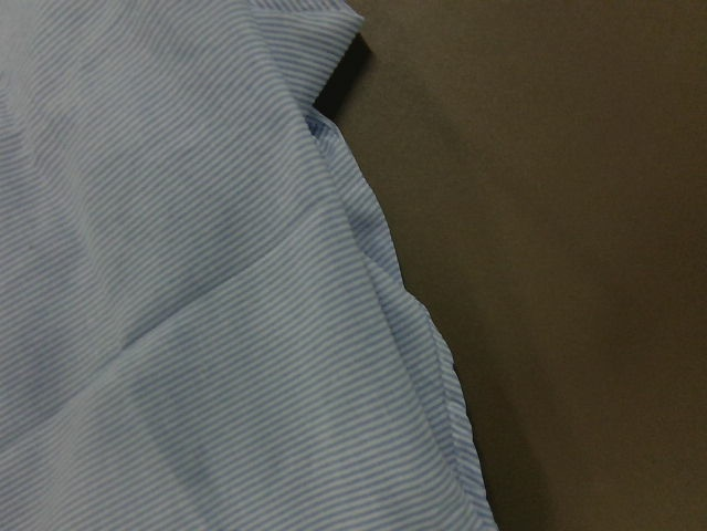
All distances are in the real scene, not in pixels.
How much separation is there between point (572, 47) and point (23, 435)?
255 mm

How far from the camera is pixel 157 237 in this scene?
0.190 metres

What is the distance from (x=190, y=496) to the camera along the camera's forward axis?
0.179m

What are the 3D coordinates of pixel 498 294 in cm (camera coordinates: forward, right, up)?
(18.5, 5.2, -1.1)

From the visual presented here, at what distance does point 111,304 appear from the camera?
0.197 metres

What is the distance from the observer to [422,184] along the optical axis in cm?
19.3

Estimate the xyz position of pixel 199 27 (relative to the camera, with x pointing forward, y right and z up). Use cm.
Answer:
(18.4, -5.6, 8.5)

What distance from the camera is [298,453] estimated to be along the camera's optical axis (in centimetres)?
17.6

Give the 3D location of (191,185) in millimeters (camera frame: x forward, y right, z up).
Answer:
(187, -60, 29)

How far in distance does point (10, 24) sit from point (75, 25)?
3.8 centimetres

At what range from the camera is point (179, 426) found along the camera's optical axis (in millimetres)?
183

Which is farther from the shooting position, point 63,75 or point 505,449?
point 63,75

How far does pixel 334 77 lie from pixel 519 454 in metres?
0.156

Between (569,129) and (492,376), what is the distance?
3.69 inches

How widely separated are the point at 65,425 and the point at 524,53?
8.77 inches

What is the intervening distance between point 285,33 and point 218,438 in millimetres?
149

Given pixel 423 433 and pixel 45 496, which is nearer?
pixel 423 433

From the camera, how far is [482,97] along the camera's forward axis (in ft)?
0.631

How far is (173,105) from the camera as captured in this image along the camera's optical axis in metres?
0.188

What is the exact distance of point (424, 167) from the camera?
0.633 feet

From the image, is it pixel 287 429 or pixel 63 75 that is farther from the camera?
pixel 63 75
